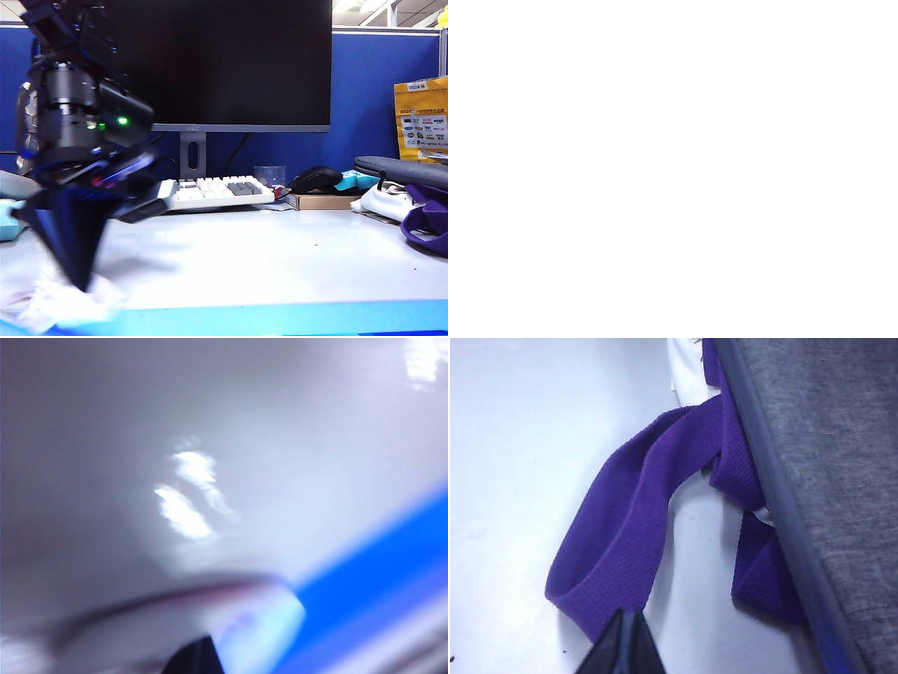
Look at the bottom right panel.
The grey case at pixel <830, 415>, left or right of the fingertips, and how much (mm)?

right by 86

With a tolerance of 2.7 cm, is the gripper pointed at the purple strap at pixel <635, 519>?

no

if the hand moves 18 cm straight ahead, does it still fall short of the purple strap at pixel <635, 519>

no

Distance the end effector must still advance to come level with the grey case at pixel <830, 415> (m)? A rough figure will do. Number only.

0.13

